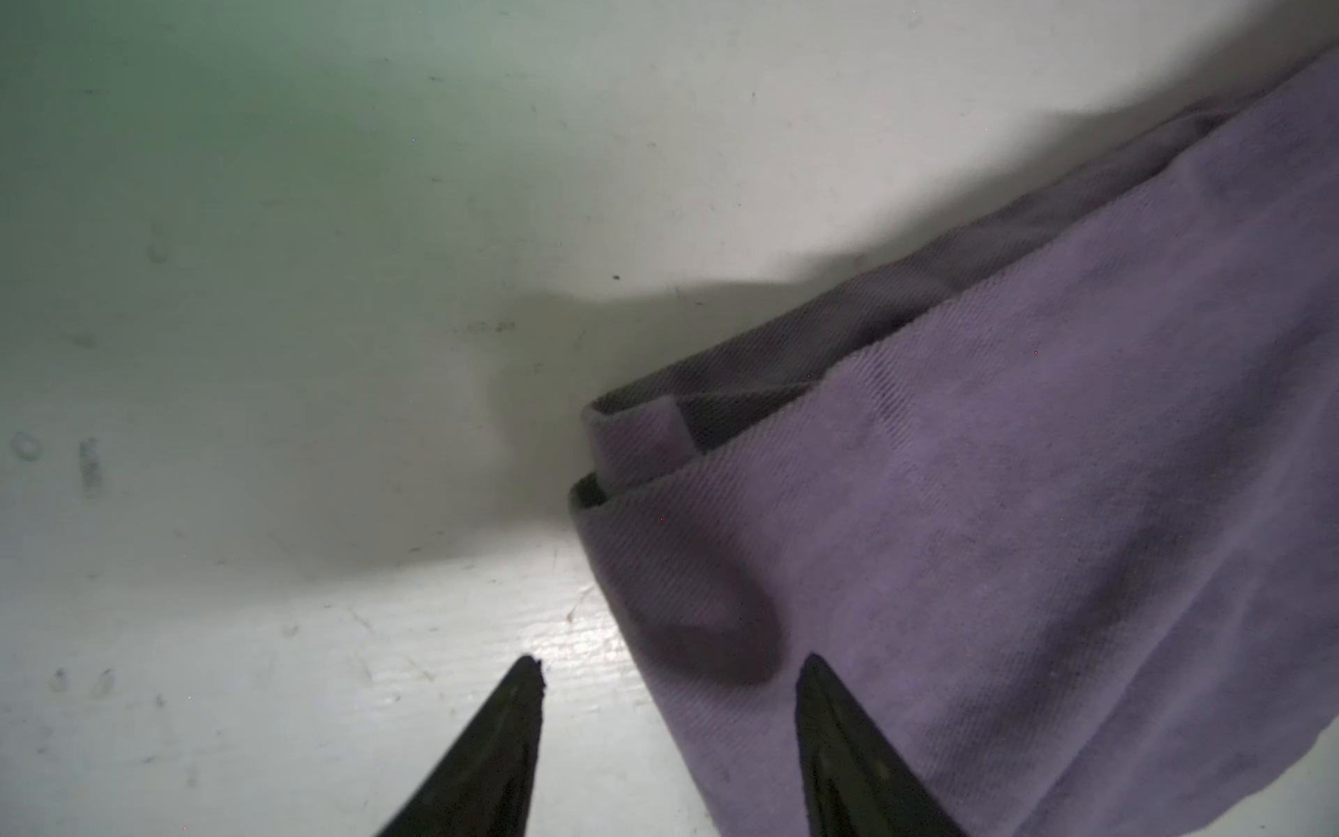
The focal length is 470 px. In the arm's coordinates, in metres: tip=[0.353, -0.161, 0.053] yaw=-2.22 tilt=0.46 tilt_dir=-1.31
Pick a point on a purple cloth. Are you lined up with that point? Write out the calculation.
Purple cloth: pixel (992, 480)
Spot straight below the gripper: (627, 588)
Offset right in the picture ≈ 0.102 m
Offset up in the picture ≈ 0.027 m
Picture right, in the arm's axes = (cos(yaw), sin(yaw)) = (cos(-2.22), sin(-2.22)) = (-0.605, -0.797)
Picture up, in the arm's axes = (-sin(yaw), cos(yaw)) = (0.797, -0.605)
Move = offset right × picture right + offset up × picture up = 0.102 × (-0.605, -0.797) + 0.027 × (0.797, -0.605) = (-0.040, -0.098) m
Goal = tip + move = (0.353, -0.161) + (-0.040, -0.098) = (0.313, -0.259) m
Distance to move = √((-0.040)² + (-0.098)²) = 0.106 m
Lined up (within 0.02 m)? 0.106 ≥ 0.02, so no
